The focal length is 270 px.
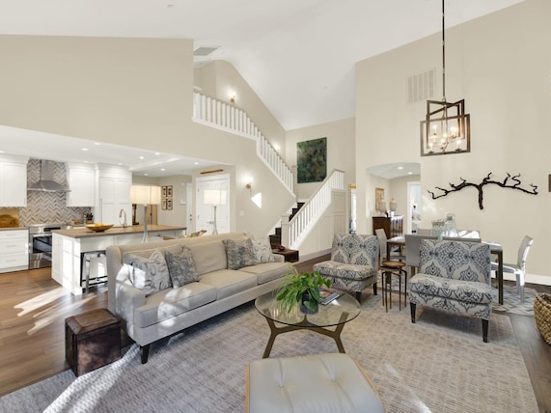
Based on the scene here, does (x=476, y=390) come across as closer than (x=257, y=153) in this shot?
Yes

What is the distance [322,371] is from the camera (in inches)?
64.0

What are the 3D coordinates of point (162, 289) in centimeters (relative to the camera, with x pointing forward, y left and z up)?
(292, 120, -89)

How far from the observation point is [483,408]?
186 centimetres

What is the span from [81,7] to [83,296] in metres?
3.95

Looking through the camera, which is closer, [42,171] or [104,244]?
[104,244]

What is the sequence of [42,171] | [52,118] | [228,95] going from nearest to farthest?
[52,118] → [42,171] → [228,95]

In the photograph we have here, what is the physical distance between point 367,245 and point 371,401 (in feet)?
9.45

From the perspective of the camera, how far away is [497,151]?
520cm

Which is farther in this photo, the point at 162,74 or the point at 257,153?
the point at 257,153

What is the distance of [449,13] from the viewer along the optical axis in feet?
17.5

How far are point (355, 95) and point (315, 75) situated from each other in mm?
1325

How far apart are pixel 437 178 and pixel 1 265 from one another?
9152 mm

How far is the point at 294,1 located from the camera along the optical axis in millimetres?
4970

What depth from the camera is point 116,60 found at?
15.5ft

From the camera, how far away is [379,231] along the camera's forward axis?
18.1 ft

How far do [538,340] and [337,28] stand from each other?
21.3 ft

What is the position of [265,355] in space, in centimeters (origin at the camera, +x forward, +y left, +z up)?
(244, 9, -134)

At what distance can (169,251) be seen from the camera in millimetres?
3207

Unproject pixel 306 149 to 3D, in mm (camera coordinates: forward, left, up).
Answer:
(9480, -1079, 1994)

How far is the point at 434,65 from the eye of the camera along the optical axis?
5.81m

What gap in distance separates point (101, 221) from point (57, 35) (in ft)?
14.2

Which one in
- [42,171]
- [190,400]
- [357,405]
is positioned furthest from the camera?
[42,171]
